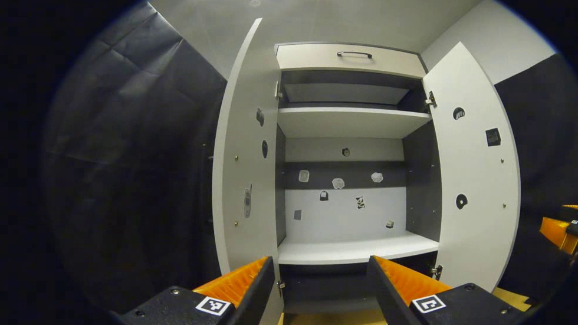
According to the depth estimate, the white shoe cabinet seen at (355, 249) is 18.5 inches from the camera.
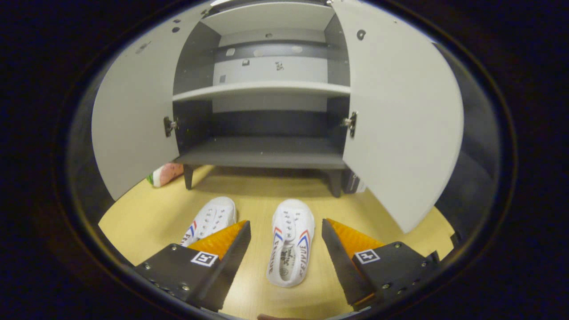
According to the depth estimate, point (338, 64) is 13.0 inches from the camera.
